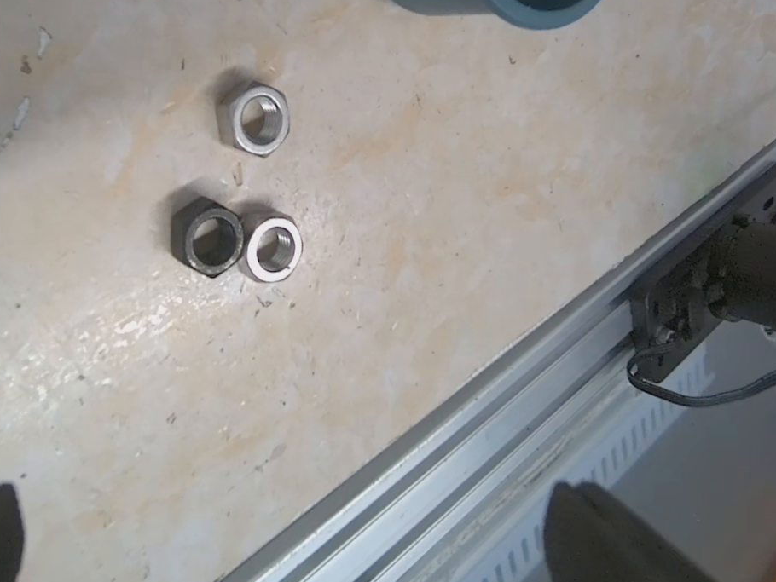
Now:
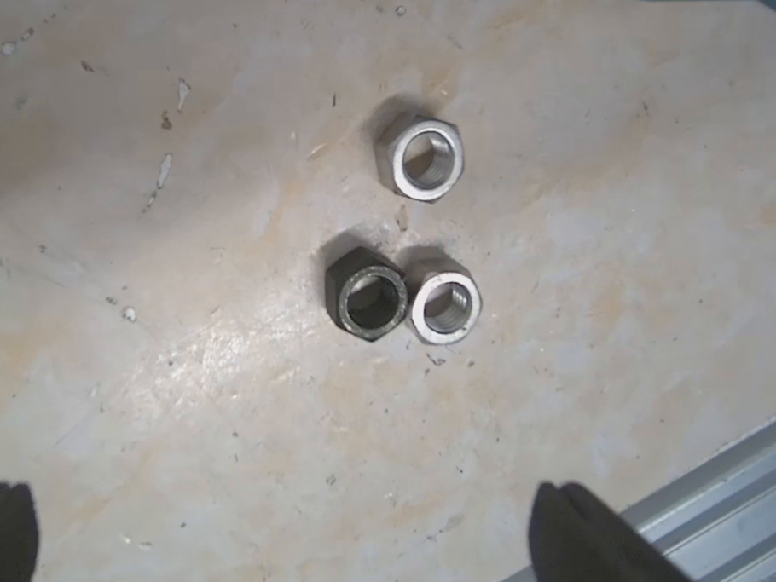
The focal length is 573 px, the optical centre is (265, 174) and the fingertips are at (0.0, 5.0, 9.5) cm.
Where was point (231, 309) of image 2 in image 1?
[82, 252]
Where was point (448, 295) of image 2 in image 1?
[276, 239]
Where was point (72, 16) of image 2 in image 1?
out of view
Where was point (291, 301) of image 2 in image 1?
[139, 245]
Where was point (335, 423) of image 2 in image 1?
[176, 362]
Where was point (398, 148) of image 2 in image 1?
[237, 108]
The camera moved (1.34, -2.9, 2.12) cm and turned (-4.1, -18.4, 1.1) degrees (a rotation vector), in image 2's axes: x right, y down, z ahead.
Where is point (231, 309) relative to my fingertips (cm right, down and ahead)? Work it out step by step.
Same point in image 1: (82, 252)
Lens distortion: small
Corrected for the turn = (82, 252) rotated by (4.1, 18.4, -1.1) degrees = (274, 209)
Disparity in y = 209 - 309 = -100 px
Pixels from centre = 209 - 174 = 35 px
Depth = (focal length · move down - pixels from centre · move ahead) / disparity = (573 · (-2.9) - 35 · 2.12) / (-100) = (-1661.7 - 74.2) / (-100) = -1735.9 / (-100) = 17.4 cm
Right of the camera ≈ -1.0 cm
Down from the camera ≈ 3.8 cm
From the fingertips = (right, down, depth) - fingertips = (-1.0, 3.8, 17.4) - (0.0, 5.0, 9.5) = (-1.0, -1.2, 7.9) cm
Would closing now pinch that exact spot? no
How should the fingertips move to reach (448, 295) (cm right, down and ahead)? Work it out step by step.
Same point in image 1: (276, 239)
Lens distortion: small
Corrected for the turn = (276, 239) rotated by (4.1, 18.4, -1.1) degrees = (468, 198)
Disparity in y = 198 - 295 = -97 px
Pixels from centre = 198 - 174 = 24 px
Depth = (focal length · move down - pixels from centre · move ahead) / disparity = (573 · (-2.9) - 24 · 2.12) / (-97) = (-1661.7 - 50.88) / (-97) = -1712.58 / (-97) = 17.7 cm
Right of the camera ≈ 5.6 cm
Down from the camera ≈ 3.4 cm
From the fingertips = (right, down, depth) - fingertips = (5.6, 3.4, 17.7) - (0.0, 5.0, 9.5) = (5.6, -1.6, 8.2) cm
Would closing now pinch that exact spot? no
